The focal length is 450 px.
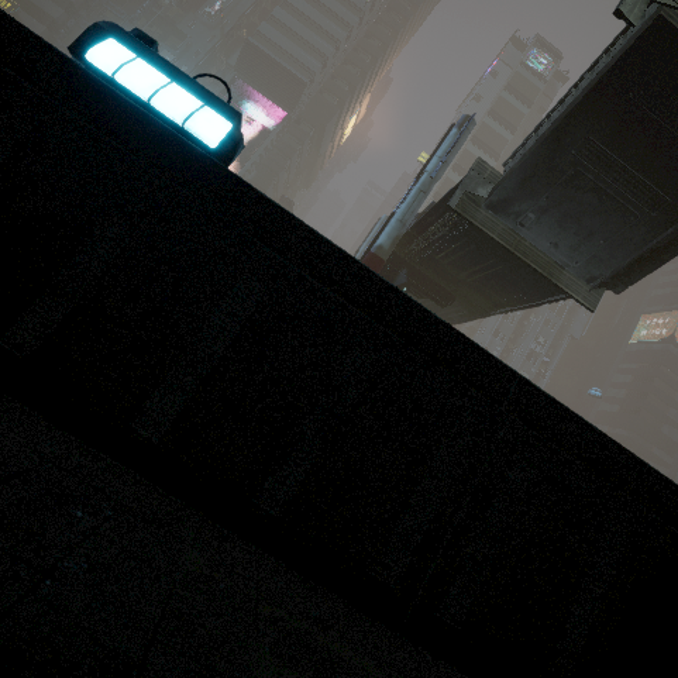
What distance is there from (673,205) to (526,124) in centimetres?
7415

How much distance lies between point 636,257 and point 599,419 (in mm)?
73495

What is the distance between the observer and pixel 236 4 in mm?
58439

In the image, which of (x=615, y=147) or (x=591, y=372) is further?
(x=591, y=372)

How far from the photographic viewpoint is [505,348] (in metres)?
65.3

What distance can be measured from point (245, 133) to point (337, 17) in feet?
84.7

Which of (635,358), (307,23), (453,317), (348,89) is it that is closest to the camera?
(453,317)

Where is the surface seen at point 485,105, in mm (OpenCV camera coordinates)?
(24869, -39870, 71416)

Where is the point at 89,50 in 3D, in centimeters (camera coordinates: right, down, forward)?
(-176, -205, 311)

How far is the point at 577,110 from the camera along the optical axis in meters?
10.2

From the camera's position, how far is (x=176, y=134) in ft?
10.6

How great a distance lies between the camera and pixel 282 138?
6052 cm

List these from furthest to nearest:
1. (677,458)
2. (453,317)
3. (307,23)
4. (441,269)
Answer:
(677,458)
(307,23)
(453,317)
(441,269)

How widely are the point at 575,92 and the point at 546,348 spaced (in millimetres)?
59245

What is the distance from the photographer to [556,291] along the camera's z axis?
1428 centimetres

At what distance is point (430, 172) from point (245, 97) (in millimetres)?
60085

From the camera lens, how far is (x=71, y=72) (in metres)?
3.14

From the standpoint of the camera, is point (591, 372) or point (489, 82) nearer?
point (489, 82)

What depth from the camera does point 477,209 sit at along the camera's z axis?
12824 mm

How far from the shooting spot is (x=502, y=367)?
139 inches

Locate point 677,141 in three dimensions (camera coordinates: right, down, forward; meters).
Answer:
(8.05, -4.71, 9.81)

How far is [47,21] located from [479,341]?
67.8m

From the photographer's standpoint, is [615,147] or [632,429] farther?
[632,429]
